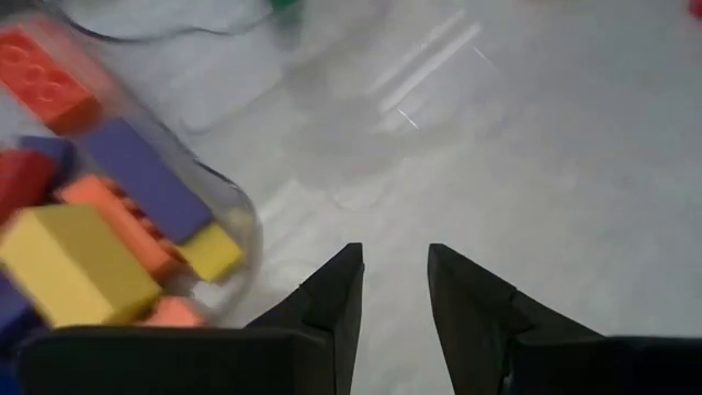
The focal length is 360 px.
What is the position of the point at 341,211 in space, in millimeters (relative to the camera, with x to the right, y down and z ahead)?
(-9, 7, 254)

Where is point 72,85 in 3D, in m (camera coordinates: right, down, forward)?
(-0.175, -0.072, 0.219)

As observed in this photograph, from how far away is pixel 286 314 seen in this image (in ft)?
0.211

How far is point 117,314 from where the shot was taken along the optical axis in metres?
0.156

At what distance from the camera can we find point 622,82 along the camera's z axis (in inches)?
13.66

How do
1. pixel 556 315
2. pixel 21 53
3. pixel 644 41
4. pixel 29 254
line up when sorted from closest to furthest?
pixel 556 315 → pixel 29 254 → pixel 21 53 → pixel 644 41

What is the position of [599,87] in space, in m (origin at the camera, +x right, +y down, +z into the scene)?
(0.237, -0.110, 0.339)

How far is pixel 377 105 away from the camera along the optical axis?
285 millimetres

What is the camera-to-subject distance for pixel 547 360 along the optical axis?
0.158 ft

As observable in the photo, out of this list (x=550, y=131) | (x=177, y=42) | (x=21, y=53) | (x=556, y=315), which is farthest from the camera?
(x=550, y=131)

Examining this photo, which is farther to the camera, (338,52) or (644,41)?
(644,41)

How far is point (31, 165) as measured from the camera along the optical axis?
19.4 cm

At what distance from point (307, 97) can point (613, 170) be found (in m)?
0.275

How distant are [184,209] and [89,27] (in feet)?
0.573

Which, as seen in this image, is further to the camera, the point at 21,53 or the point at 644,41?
the point at 644,41

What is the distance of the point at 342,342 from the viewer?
6.9cm

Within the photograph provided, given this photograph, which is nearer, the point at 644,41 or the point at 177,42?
the point at 177,42

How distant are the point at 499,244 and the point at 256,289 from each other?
0.181 meters

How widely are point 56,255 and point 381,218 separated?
0.184m

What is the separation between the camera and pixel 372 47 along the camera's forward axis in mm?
300

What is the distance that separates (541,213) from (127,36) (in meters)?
0.345

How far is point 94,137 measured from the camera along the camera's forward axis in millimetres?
193

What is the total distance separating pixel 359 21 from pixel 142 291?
263 mm
